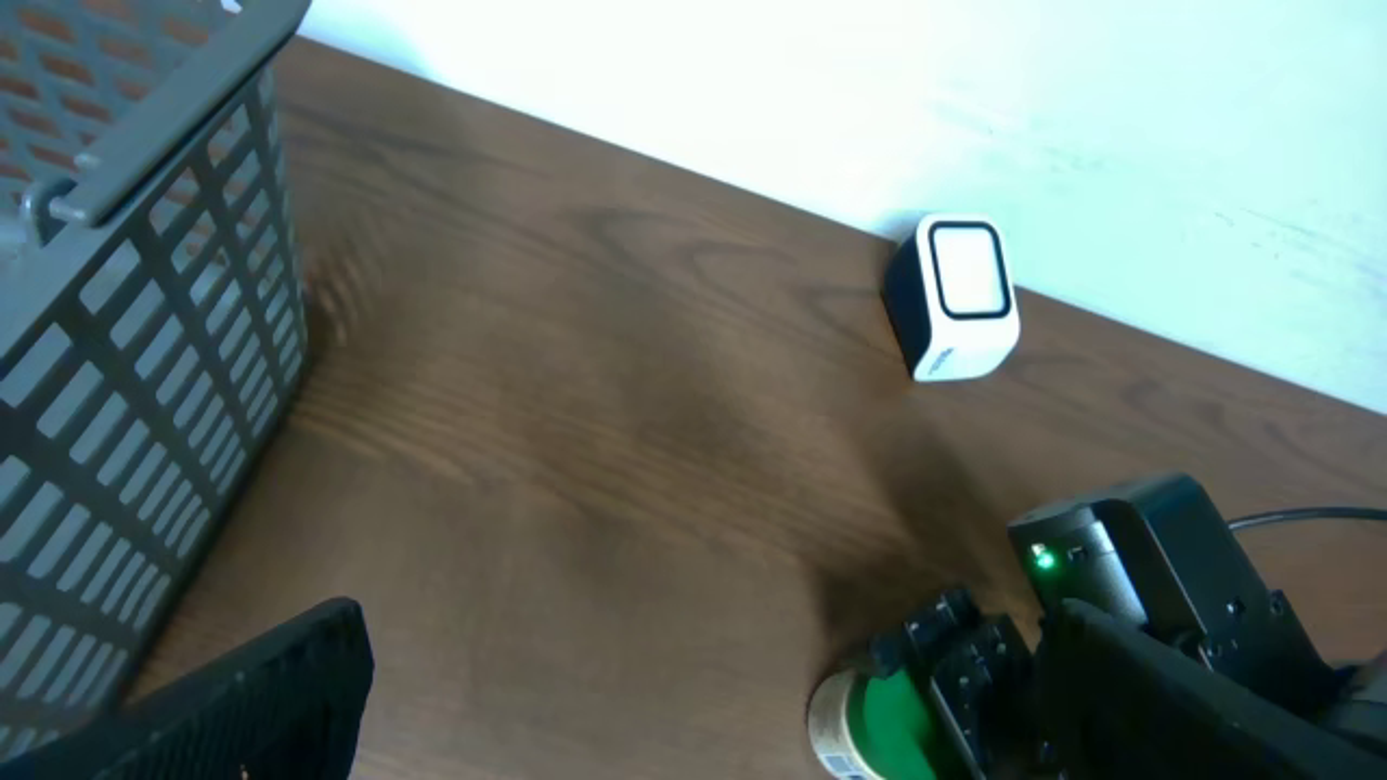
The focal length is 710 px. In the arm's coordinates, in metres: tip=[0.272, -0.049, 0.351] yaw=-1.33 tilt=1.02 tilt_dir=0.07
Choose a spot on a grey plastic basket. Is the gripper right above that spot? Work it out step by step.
Grey plastic basket: pixel (152, 304)
Going straight down, the gripper lands at: (517, 767)
Gap right in the image ≈ -0.163 m
Gap up in the image ≈ 0.136 m
Image right, in the arm's axes = (cos(yaw), sin(yaw)) = (cos(-1.33), sin(-1.33)) = (0.238, -0.971)
Image up, in the arm's axes = (-sin(yaw), cos(yaw)) = (0.971, 0.238)
Move = gap right × image right + gap up × image up = -0.163 × (0.238, -0.971) + 0.136 × (0.971, 0.238) = (0.093, 0.191) m
Goal = tip + move = (0.272, -0.049) + (0.093, 0.191) = (0.365, 0.142) m
Length of the move = √(0.093² + 0.191²) = 0.212 m
Lined up (within 0.02 m)? 0.212 ≥ 0.02, so no
